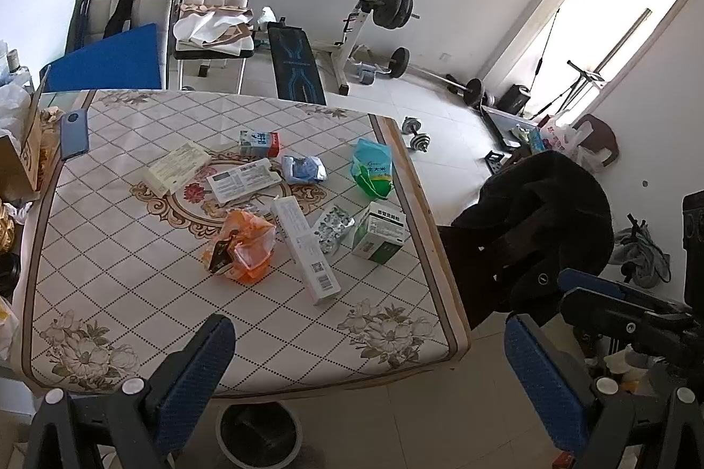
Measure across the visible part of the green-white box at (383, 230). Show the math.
Real size ≈ 10.1 cm
Edge pixels: (371, 260), (393, 207)
Size in pixels = √((393 - 371)² + (260 - 207)²) = 57 px
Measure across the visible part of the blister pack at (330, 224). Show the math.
Real size ≈ 6.2 cm
Edge pixels: (322, 213), (342, 240)
Size in pixels = √((342 - 322)² + (240 - 213)²) = 34 px
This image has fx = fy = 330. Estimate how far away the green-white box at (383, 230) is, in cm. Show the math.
Depth = focal length · real size / size in pixels = 330 · 10.1 / 57 = 58.5 cm
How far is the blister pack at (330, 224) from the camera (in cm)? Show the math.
Depth = focal length · real size / size in pixels = 330 · 6.2 / 34 = 60.2 cm
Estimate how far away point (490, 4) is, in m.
2.378
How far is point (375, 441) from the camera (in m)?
1.078
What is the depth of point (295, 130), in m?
0.783
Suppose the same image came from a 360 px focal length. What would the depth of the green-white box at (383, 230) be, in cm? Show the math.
Depth = focal length · real size / size in pixels = 360 · 10.1 / 57 = 63.8 cm
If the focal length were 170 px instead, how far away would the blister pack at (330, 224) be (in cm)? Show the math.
Depth = focal length · real size / size in pixels = 170 · 6.2 / 34 = 31.0 cm
